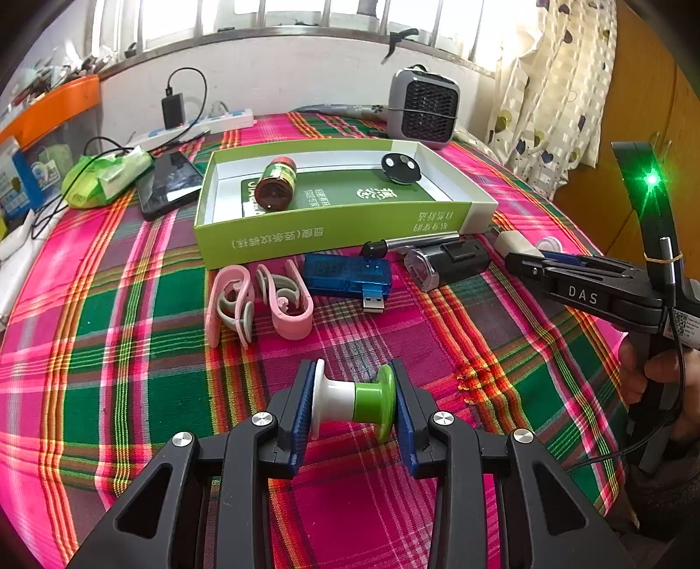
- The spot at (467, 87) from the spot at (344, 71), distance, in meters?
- It's about 0.361 m.
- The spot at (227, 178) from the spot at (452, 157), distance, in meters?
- It's about 0.344 m.
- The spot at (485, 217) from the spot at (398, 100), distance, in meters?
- It's about 0.249 m.
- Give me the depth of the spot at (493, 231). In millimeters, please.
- I'd say 237 mm.
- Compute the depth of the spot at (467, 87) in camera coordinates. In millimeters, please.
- Roughly 531 mm from the viewpoint.
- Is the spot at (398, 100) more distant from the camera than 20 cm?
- yes
